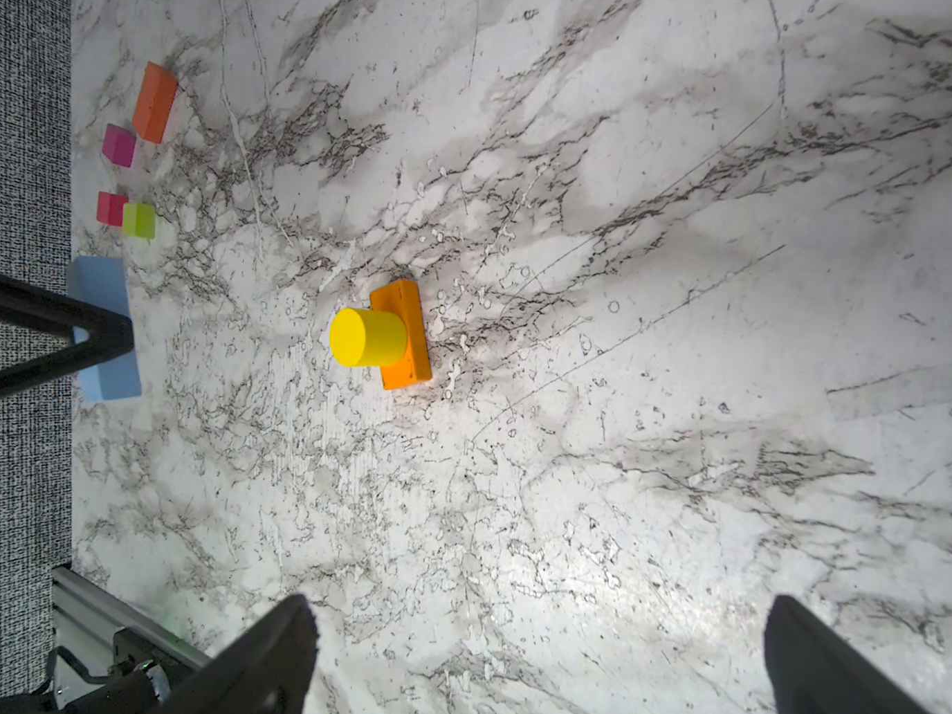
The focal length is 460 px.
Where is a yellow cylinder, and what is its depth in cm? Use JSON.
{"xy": [369, 335], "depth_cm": 24.6}
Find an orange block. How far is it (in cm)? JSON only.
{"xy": [157, 85], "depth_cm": 42.5}
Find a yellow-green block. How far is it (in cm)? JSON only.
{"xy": [139, 214], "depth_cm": 44.8}
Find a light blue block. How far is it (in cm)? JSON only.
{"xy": [97, 284], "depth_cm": 20.4}
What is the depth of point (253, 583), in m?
0.373
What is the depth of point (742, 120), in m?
0.195
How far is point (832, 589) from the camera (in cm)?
17.9
